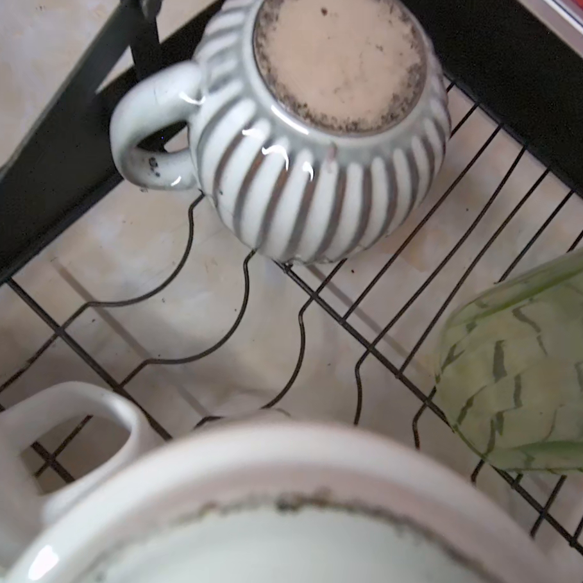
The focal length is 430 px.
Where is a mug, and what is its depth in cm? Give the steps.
Position in the image: (307, 96)
Edges: (204, 28), (394, 227)
Size in the image = √((394 − 204)² + (227 − 28)²) = 275 px
Actual size ≈ 9.6 cm
Distance = focal length × actual size ÷ size in the image = 430 × 9.6 ÷ 275 = 15.0 cm
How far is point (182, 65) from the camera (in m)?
0.15
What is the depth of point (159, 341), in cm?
19.8
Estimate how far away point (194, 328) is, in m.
0.20
